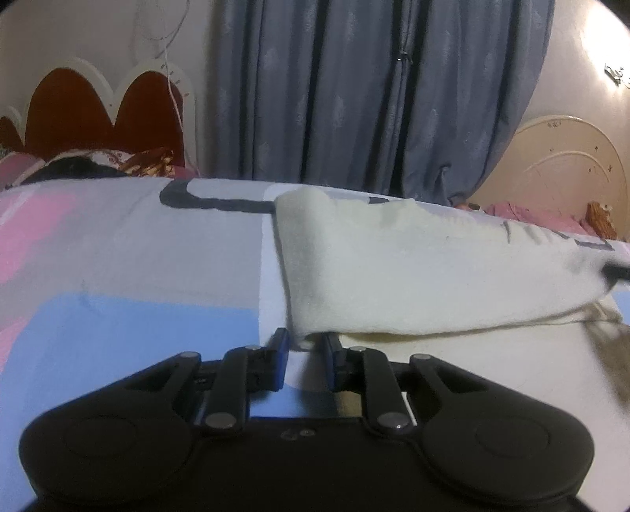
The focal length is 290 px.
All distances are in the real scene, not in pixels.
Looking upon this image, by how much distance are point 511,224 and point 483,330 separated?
9.32 inches

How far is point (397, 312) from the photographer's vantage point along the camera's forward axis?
0.166m

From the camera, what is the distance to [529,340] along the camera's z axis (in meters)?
0.170

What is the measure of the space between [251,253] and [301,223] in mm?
46

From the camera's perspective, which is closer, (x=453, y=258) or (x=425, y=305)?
(x=425, y=305)

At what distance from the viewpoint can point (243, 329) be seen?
164mm

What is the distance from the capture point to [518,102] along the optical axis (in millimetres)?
837

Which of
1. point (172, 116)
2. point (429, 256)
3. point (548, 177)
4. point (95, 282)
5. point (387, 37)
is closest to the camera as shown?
point (95, 282)

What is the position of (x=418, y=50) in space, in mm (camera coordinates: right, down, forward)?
(422, -824, 831)

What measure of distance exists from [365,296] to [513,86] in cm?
128.0

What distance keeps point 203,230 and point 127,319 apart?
0.339ft

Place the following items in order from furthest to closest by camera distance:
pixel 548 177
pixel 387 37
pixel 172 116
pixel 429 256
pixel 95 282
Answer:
pixel 548 177, pixel 172 116, pixel 387 37, pixel 429 256, pixel 95 282

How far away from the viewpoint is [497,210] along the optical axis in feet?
3.947

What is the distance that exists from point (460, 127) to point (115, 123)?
4.656ft

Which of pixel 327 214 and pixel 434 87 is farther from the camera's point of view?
pixel 434 87

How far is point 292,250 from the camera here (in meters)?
0.218

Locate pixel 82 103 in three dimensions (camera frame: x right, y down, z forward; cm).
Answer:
(-99.6, -72.2, 85.1)

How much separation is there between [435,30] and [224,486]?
1274mm

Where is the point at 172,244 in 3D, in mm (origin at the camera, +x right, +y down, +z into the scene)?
(-107, -18, 214)

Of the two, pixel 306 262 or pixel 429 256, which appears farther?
pixel 429 256

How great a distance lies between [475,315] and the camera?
0.575 feet

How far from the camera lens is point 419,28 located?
2.544 ft

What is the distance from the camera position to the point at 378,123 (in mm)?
1044
